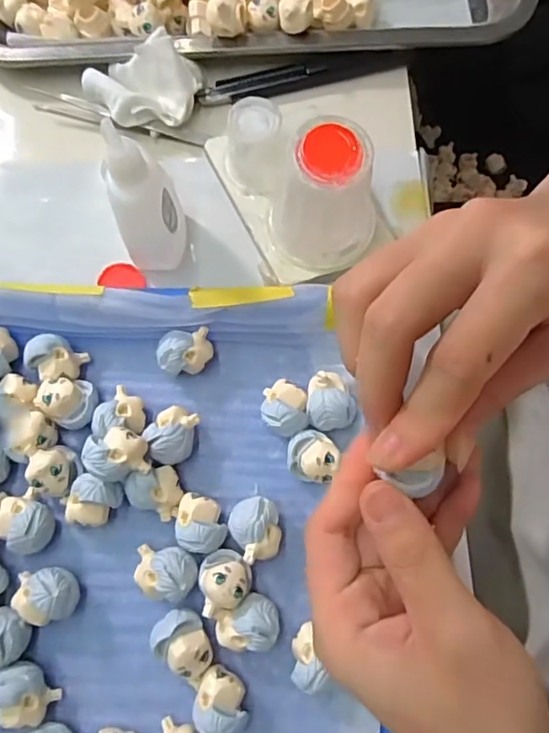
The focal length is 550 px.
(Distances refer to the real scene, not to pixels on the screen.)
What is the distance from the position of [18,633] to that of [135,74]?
11.82 inches

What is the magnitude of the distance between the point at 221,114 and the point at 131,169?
119 millimetres

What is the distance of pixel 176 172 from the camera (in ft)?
1.096

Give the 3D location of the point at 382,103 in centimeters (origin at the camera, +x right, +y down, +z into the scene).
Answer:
(6.7, -16.3, 33.9)

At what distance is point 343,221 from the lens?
0.965 ft

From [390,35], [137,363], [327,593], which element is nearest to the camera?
[327,593]

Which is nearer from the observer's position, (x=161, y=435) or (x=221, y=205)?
(x=161, y=435)

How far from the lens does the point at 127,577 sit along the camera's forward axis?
0.863 feet

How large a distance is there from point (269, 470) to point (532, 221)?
0.169m

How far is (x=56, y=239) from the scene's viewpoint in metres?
0.308

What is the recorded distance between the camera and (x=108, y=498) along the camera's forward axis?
0.252 metres

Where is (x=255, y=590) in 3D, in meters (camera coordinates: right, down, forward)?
(-0.009, 0.106, 0.261)

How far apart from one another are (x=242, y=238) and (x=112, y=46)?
14.1 centimetres

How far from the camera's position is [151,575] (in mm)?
246

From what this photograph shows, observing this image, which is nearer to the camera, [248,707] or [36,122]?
[248,707]

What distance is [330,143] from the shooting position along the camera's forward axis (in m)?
0.248

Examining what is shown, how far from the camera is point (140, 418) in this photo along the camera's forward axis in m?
0.269

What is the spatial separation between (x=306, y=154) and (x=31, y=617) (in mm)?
241

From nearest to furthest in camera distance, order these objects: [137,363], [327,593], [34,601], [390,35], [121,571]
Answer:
[327,593]
[34,601]
[121,571]
[137,363]
[390,35]

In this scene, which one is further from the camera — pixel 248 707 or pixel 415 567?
pixel 248 707

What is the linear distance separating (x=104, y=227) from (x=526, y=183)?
1.535 ft

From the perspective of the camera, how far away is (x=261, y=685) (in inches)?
9.96

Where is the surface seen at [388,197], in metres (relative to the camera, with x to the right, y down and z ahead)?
(0.066, -0.097, 0.316)
